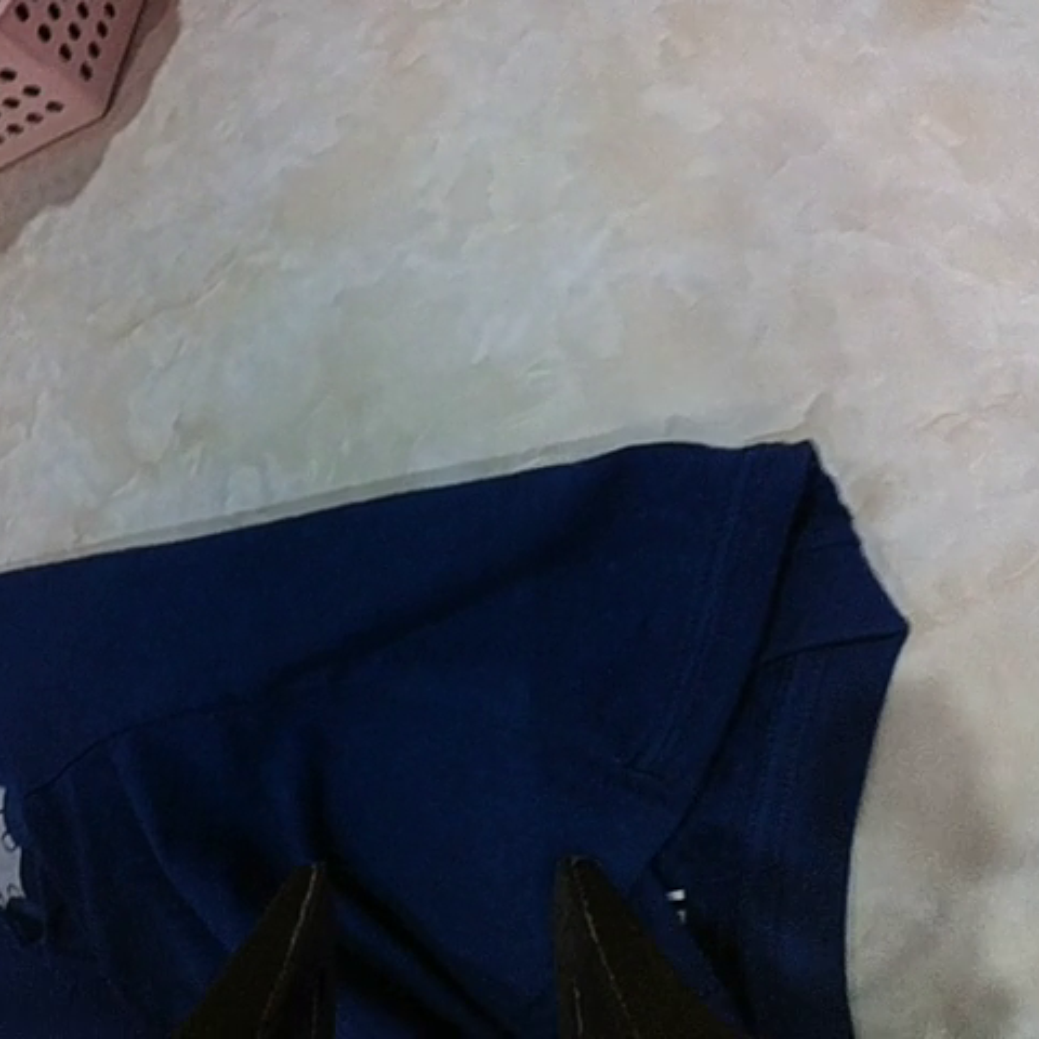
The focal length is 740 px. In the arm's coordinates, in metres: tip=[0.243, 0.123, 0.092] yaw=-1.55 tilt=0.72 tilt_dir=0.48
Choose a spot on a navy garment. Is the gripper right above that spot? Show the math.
Navy garment: at (620, 659)
Where the gripper would land: (558, 799)
Offset right in the image ≈ 0.016 m
Offset up in the image ≈ 0.033 m
Image right, in the arm's axes = (cos(yaw), sin(yaw)) = (cos(-1.55), sin(-1.55)) = (0.021, -1.000)
Image up, in the arm's axes = (-sin(yaw), cos(yaw)) = (1.000, 0.021)
Move = offset right × image right + offset up × image up = 0.016 × (0.021, -1.000) + 0.033 × (1.000, 0.021) = (0.033, -0.015) m
Target = tip + move = (0.243, 0.123) + (0.033, -0.015) = (0.276, 0.108) m
Length of the move = √(0.033² + (-0.015)²) = 0.036 m
Lined up (within 0.02 m)? 0.036 ≥ 0.02, so no
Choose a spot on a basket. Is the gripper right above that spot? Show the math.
Basket: at (33, 76)
Where the gripper would land: (558, 799)
Offset right in the image ≈ -0.197 m
Offset up in the image ≈ 0.273 m
Image right, in the arm's axes = (cos(yaw), sin(yaw)) = (cos(-1.55), sin(-1.55)) = (0.021, -1.000)
Image up, in the arm's axes = (-sin(yaw), cos(yaw)) = (1.000, 0.021)
Move = offset right × image right + offset up × image up = -0.197 × (0.021, -1.000) + 0.273 × (1.000, 0.021) = (0.269, 0.203) m
Target = tip + move = (0.243, 0.123) + (0.269, 0.203) = (0.512, 0.326) m
Length of the move = √(0.269² + 0.203²) = 0.337 m
Lined up (within 0.02 m)? 0.337 ≥ 0.02, so no
